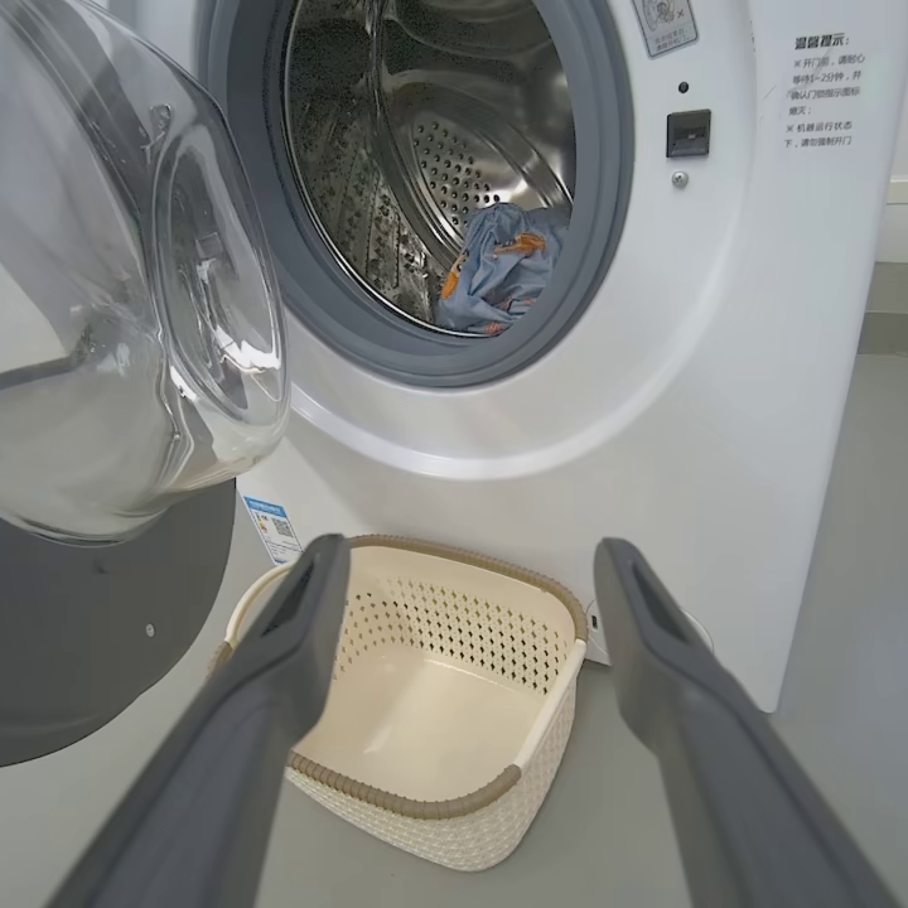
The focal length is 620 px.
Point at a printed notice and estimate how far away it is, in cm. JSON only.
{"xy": [820, 117], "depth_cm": 27.0}
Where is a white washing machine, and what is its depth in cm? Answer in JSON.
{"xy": [680, 117], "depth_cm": 30.9}
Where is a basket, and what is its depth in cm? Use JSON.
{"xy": [428, 754], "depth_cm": 54.1}
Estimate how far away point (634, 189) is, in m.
0.342
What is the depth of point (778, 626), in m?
0.440
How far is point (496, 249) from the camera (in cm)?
51.6
